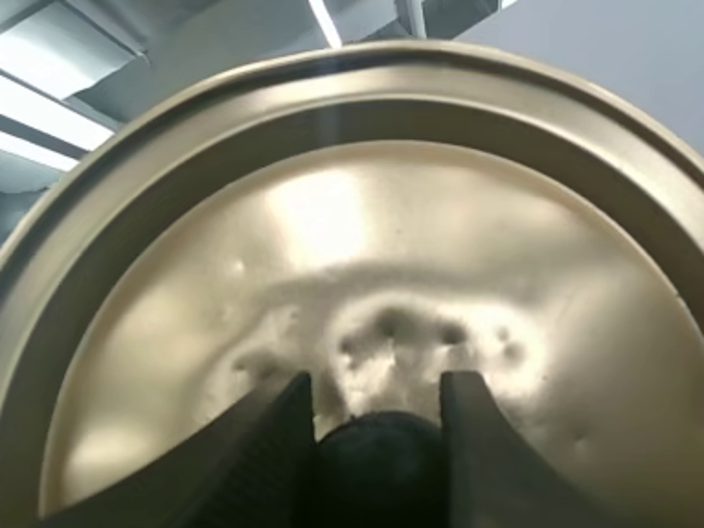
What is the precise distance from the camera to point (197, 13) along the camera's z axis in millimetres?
1893

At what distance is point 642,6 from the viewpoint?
0.375 m

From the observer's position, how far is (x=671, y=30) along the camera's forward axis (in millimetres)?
369

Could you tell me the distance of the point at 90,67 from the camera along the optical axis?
75.51 inches

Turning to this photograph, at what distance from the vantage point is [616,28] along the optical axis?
0.379m

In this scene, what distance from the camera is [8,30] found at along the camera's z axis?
169.4 cm

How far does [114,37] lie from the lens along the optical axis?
72.96 inches
